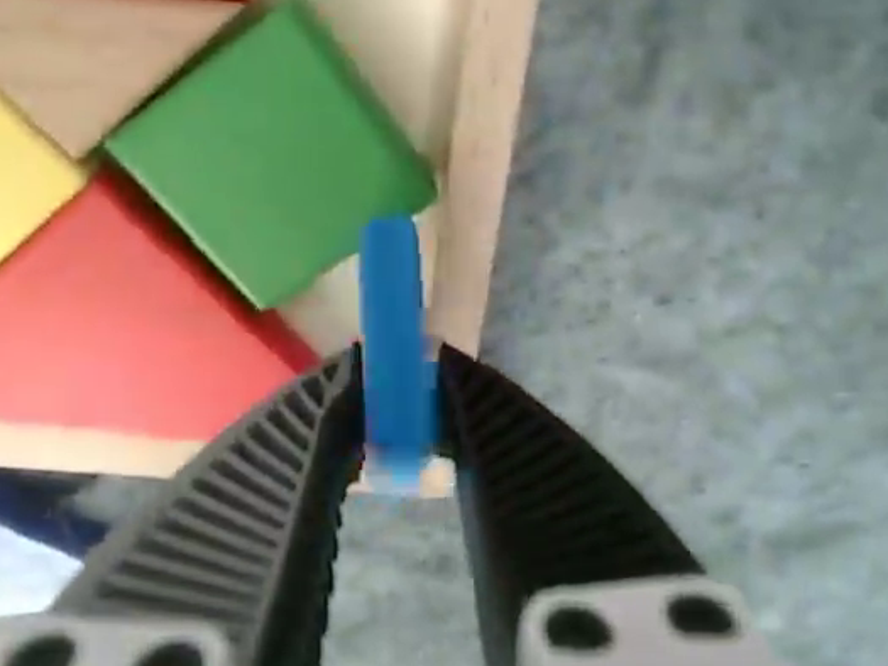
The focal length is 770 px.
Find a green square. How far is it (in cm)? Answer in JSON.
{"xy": [269, 154], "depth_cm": 10.9}
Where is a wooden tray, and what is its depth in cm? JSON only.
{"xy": [489, 129], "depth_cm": 11.1}
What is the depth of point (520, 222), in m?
0.128
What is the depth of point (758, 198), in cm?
12.7
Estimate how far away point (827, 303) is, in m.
0.137
